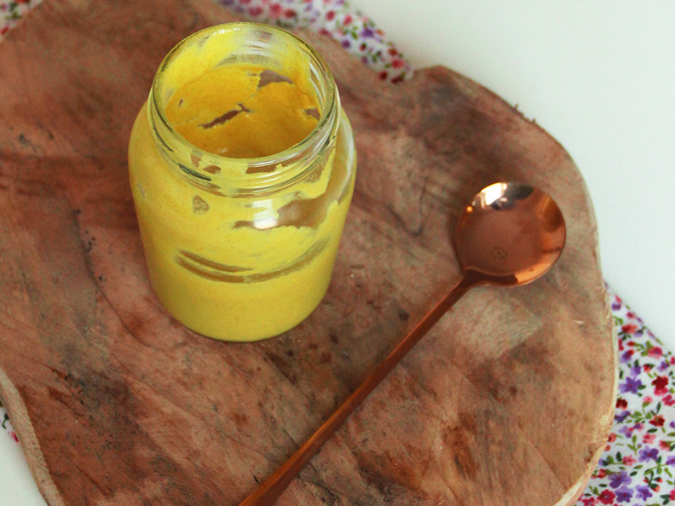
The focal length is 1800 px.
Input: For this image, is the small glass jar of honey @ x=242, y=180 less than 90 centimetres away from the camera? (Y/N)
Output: Y
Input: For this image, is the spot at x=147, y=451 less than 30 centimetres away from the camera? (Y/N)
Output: N
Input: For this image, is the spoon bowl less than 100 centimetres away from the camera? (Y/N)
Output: Y
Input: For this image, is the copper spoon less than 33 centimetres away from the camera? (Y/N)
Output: N
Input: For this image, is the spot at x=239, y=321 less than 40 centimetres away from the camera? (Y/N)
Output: N
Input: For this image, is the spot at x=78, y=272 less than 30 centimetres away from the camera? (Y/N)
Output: N
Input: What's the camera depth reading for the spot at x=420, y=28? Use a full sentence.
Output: By my estimate, the spot at x=420, y=28 is 69.5 centimetres from the camera.
